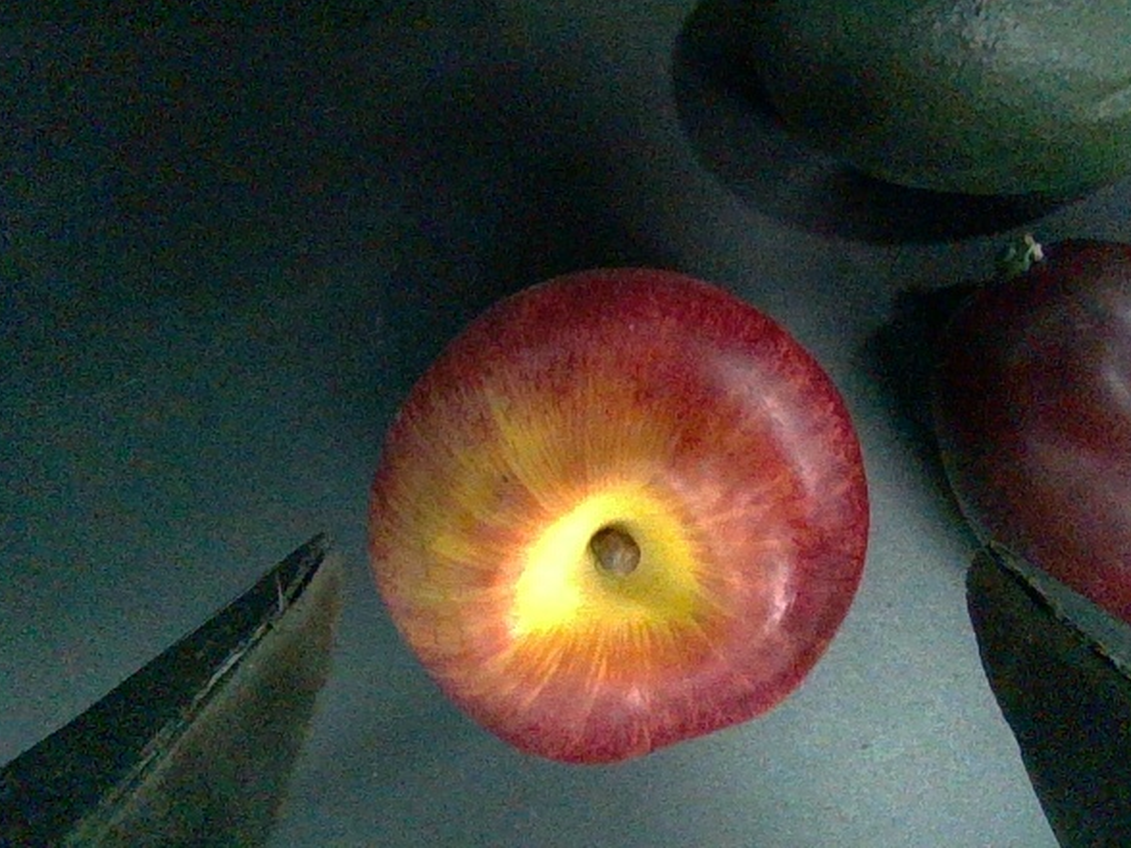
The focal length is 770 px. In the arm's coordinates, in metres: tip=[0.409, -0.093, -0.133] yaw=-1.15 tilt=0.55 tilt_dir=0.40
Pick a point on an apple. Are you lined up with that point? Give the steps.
Apple: pixel (620, 512)
Going straight down, the gripper lands at: (648, 562)
Gap right in the image ≈ -0.005 m
Gap up in the image ≈ 0.007 m
Image right, in the arm's axes = (cos(yaw), sin(yaw)) = (cos(-1.15), sin(-1.15)) = (0.408, -0.913)
Image up, in the arm's axes = (-sin(yaw), cos(yaw)) = (0.913, 0.408)
Move = gap right · image right + gap up · image up = -0.005 · (0.408, -0.913) + 0.007 · (0.913, 0.408) = (0.004, 0.007) m
Target = tip + move = (0.409, -0.093) + (0.004, 0.007) = (0.413, -0.086) m
Length of the move = √(0.004² + 0.007²) = 0.008 m
Lined up (within 0.02 m)? 0.008 < 0.02, so yes
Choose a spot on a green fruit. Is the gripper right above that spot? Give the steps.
Green fruit: pixel (976, 41)
Going straight down, the gripper lands at: (648, 562)
Gap right in the image ≈ 0.048 m
Gap up in the image ≈ 0.076 m
Image right, in the arm's axes = (cos(yaw), sin(yaw)) = (cos(-1.15), sin(-1.15)) = (0.408, -0.913)
Image up, in the arm's axes = (-sin(yaw), cos(yaw)) = (0.913, 0.408)
Move = gap right · image right + gap up · image up = 0.048 · (0.408, -0.913) + 0.076 · (0.913, 0.408) = (0.089, -0.013) m
Target = tip + move = (0.409, -0.093) + (0.089, -0.013) = (0.498, -0.106) m
Length of the move = √(0.089² + (-0.013)²) = 0.090 m
Lined up (within 0.02 m)? 0.090 ≥ 0.02, so no
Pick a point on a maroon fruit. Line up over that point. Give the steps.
Maroon fruit: pixel (1091, 447)
Going straight down, the gripper lands at: (648, 562)
Gap right in the image ≈ 0.073 m
Gap up in the image ≈ 0.016 m
Image right, in the arm's axes = (cos(yaw), sin(yaw)) = (cos(-1.15), sin(-1.15)) = (0.408, -0.913)
Image up, in the arm's axes = (-sin(yaw), cos(yaw)) = (0.913, 0.408)
Move = gap right · image right + gap up · image up = 0.073 · (0.408, -0.913) + 0.016 · (0.913, 0.408) = (0.044, -0.060) m
Target = tip + move = (0.409, -0.093) + (0.044, -0.060) = (0.453, -0.153) m
Length of the move = √(0.044² + (-0.060)²) = 0.074 m
Already lined up (within 0.02 m)? 0.074 ≥ 0.02, so no
